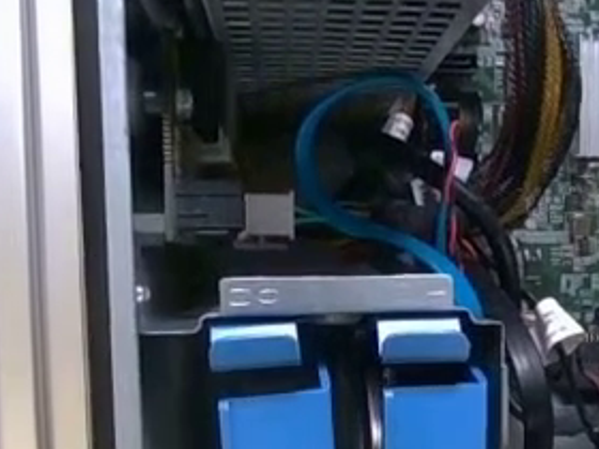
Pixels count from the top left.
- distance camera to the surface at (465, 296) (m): 0.201
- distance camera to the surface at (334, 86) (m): 0.224
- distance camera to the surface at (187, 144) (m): 0.182
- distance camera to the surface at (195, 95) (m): 0.184
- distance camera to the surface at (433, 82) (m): 0.292
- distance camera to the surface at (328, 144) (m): 0.236
